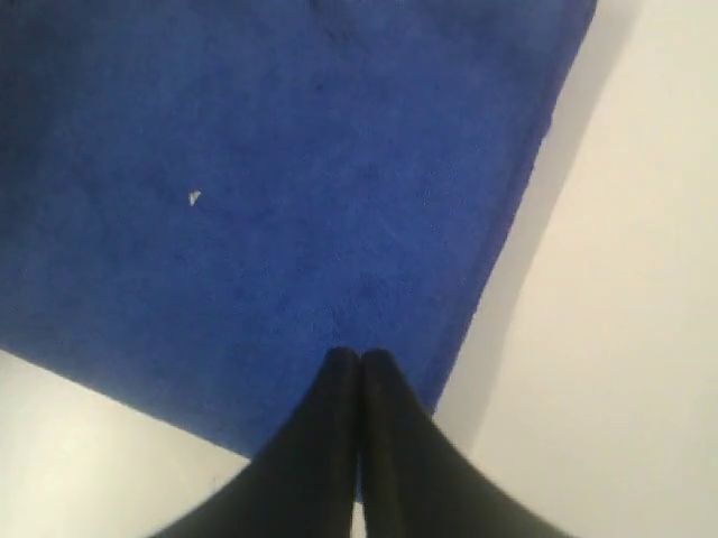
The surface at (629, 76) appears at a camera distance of 0.188 meters.
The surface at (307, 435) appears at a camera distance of 0.082 meters.
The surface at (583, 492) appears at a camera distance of 0.169 meters.
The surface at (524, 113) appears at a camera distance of 0.178 meters.
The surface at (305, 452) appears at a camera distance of 0.077 meters.
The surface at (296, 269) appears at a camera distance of 0.182 meters.
